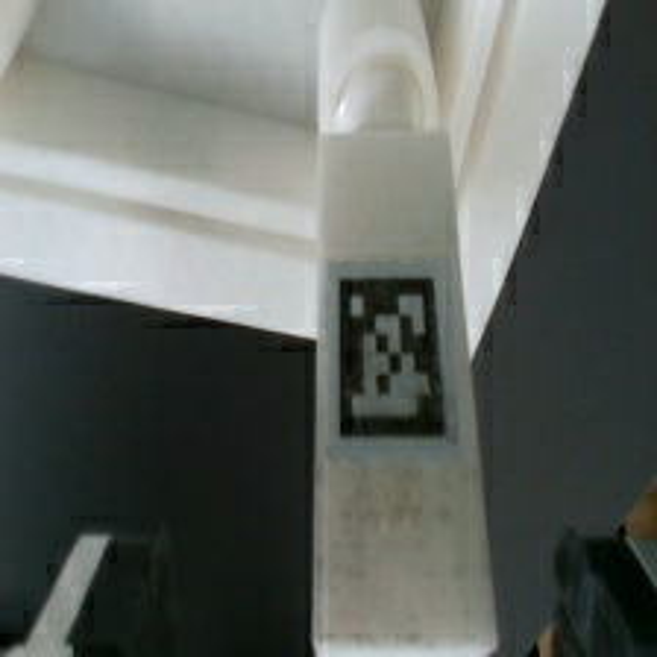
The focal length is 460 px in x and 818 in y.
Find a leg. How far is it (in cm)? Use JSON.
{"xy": [391, 353], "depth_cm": 9.4}
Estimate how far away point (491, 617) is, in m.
0.081
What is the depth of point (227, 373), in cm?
21.0
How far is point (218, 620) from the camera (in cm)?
31.3
